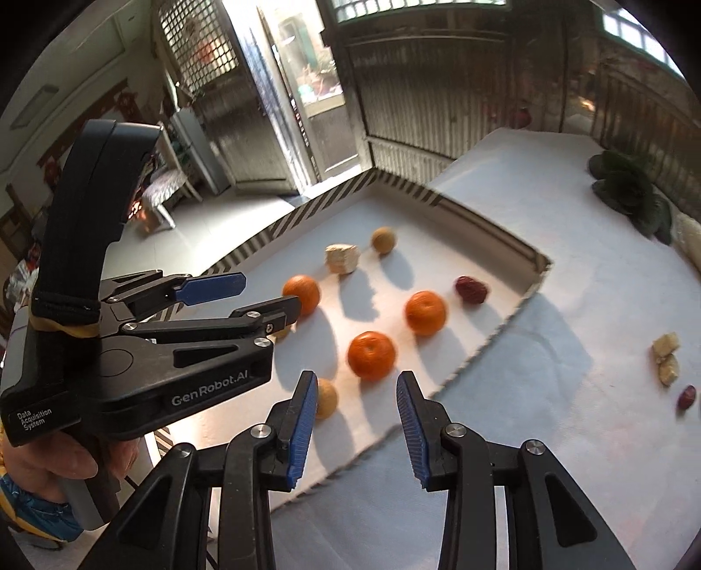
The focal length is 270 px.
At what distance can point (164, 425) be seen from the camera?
68 millimetres

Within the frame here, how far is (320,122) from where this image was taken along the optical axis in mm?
1552

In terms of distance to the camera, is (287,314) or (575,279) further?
(575,279)

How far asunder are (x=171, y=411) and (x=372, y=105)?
1.065m

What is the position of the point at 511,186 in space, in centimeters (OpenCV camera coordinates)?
(20.4, -16.1, 27.8)

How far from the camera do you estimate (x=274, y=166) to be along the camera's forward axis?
5.544 ft

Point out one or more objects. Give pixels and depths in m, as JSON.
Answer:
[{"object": "beige chunk", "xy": [342, 257], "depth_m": 0.226}, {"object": "red date", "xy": [472, 289], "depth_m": 0.191}]

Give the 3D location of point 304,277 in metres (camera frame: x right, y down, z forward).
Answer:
(-0.039, -0.027, 0.216)

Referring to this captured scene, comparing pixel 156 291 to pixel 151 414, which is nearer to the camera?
pixel 151 414

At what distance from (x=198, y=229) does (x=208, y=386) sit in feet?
7.748

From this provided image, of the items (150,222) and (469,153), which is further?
(150,222)

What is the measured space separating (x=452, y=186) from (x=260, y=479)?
0.344 metres

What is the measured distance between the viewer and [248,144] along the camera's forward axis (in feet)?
5.226

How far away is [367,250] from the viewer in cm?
25.7

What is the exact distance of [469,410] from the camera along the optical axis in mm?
160

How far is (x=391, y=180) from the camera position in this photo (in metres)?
0.278

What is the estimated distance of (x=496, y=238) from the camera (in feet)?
0.671

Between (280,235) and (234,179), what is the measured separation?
2.310m
